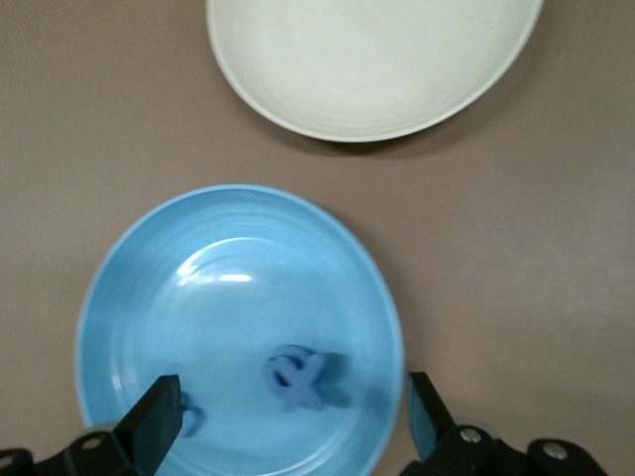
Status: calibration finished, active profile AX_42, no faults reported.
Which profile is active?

AX_42

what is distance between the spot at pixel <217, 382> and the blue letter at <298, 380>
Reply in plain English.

Around 5.7 centimeters, point to point.

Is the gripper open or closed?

It's open

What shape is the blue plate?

The blue plate is round.

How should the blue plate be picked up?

Gently by the rim, kept level

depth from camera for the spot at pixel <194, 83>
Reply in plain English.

Roughly 27.3 centimeters from the viewpoint.

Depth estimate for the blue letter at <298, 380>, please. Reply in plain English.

That's 22.2 centimeters.

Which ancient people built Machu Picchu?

The Inca built Machu Picchu in the 15th century.

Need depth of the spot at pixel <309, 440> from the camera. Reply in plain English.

That's 22.8 centimeters.

